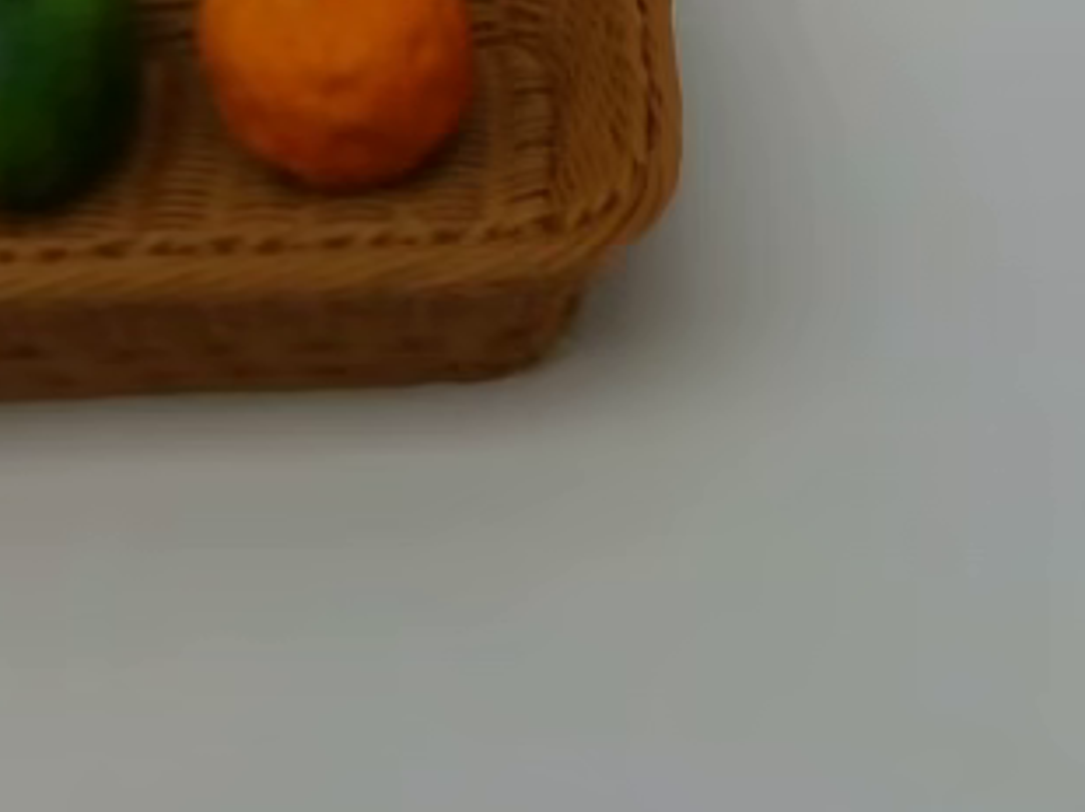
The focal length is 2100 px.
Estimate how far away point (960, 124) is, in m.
0.625
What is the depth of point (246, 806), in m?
0.464
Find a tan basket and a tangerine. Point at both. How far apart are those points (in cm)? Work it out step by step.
Tan basket: at (106, 316), depth ≈ 50.7 cm
Tangerine: at (337, 47), depth ≈ 55.0 cm
Gap in the image plane ≈ 9.0 cm
Depth gap = 55.0 - 50.7 = 4.3 cm
Straight-line distance = sqrt(gap in the image plane^2 + depth gap^2) = sqrt(9.0^2 + 4.3^2) = 10.0 cm
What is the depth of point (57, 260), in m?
0.496
